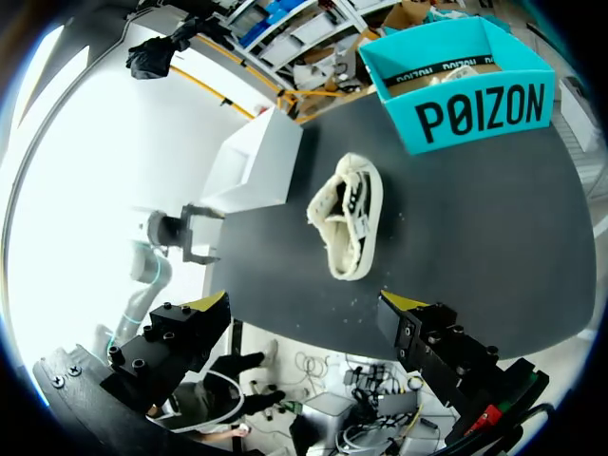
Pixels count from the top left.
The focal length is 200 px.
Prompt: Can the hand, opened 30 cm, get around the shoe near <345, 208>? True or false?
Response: true

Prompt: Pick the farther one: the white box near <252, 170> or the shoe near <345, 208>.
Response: white box

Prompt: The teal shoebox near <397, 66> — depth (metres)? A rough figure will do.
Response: 0.37

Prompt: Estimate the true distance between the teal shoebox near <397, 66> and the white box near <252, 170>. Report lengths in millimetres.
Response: 499

